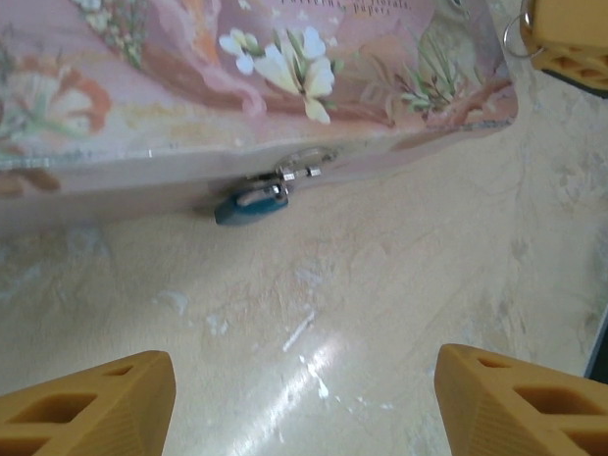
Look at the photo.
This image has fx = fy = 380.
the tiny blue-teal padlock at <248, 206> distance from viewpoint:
0.15m.
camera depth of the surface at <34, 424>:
0.06m.
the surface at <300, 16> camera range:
0.12m.
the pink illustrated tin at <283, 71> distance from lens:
0.11m.
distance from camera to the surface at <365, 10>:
0.13m.
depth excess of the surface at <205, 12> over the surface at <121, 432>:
0.03m.
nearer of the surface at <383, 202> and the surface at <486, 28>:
The surface at <486, 28>.
